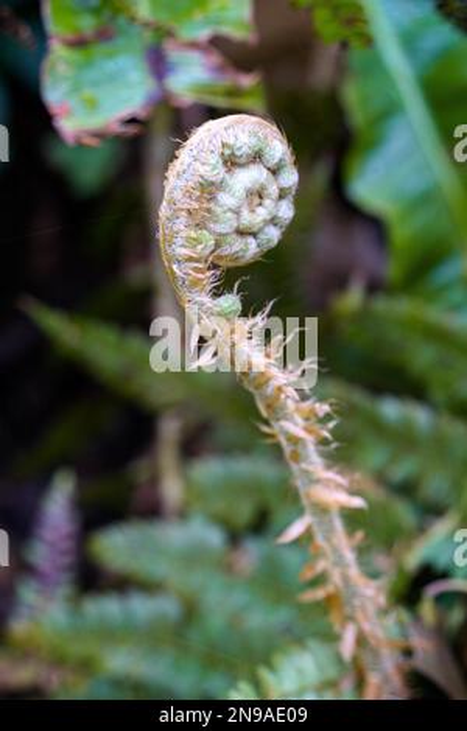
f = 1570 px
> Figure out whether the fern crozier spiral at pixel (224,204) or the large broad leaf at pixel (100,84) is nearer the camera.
Should be the fern crozier spiral.
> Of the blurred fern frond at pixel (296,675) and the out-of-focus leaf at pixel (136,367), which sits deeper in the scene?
The out-of-focus leaf is further away.
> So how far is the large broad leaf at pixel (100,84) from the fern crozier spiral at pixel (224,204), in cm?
About 16.7 cm, straight-line.
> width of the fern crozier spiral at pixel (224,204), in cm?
2.6 cm
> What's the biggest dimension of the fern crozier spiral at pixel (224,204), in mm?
It comes to about 41 mm.
